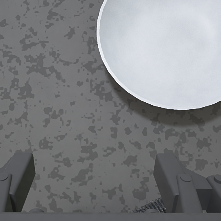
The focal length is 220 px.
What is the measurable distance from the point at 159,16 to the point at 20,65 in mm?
185

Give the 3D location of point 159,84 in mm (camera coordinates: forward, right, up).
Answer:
(256, 57, 30)

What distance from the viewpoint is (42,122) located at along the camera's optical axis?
0.26 m

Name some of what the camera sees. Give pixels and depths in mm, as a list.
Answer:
- bowl (174, 49): 266 mm

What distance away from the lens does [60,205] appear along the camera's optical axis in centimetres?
24.2

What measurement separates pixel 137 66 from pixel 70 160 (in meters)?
0.14

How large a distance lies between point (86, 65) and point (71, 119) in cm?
7.0

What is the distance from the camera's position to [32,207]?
0.793ft

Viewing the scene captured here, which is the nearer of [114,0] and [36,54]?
[114,0]

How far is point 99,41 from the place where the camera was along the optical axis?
230 mm

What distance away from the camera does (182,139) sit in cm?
25.5

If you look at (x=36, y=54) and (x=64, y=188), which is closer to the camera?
(x=64, y=188)

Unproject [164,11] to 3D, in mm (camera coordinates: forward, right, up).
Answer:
(273, 67, 123)

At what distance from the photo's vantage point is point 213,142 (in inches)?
10.03

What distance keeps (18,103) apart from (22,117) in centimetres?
1.9

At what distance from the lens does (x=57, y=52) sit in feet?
0.88

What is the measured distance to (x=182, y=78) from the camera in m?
0.26
